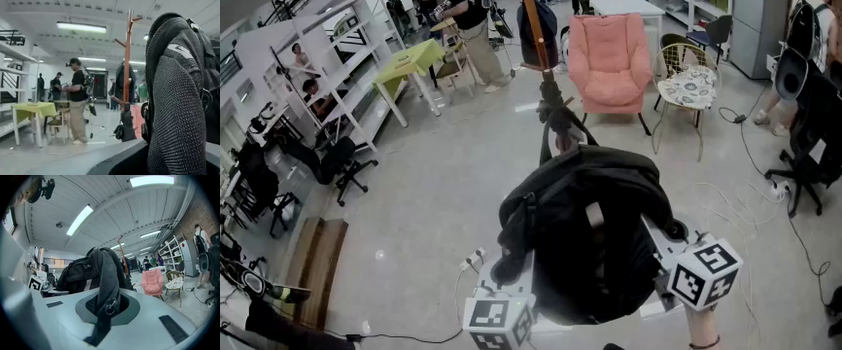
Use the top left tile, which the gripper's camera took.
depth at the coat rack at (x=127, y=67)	83.7 cm.
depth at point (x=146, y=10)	243.0 cm.
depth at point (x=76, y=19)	303.1 cm.
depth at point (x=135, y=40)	431.3 cm.
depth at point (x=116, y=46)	500.7 cm.
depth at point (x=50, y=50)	619.7 cm.
